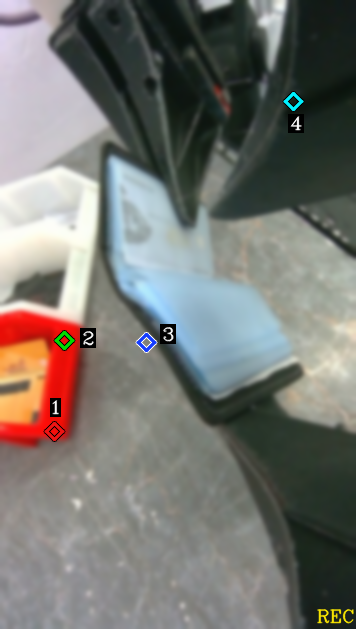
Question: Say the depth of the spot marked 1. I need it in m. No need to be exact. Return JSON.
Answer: {"answer_m": 0.29}

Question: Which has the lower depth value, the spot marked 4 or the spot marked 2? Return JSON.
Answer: {"answer": "spot marked 4"}

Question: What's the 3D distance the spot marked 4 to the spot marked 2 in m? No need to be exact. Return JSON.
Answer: {"answer_m": 0.32}

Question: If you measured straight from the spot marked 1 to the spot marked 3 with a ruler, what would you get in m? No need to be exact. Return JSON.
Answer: {"answer_m": 0.12}

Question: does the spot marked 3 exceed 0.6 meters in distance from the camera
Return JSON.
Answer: {"answer": false}

